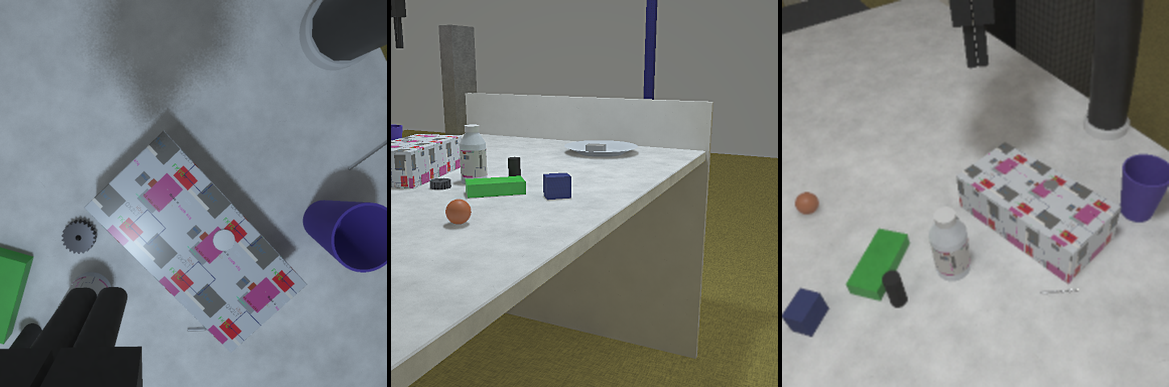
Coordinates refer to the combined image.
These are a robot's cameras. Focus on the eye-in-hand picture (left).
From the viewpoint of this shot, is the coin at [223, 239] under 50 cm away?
yes

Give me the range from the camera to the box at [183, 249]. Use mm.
around 361 mm

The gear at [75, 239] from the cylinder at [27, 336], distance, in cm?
around 13.4 cm

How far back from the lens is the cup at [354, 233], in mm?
around 429 mm

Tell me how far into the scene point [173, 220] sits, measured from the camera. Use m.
around 0.356 m

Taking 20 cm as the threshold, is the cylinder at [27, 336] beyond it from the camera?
yes

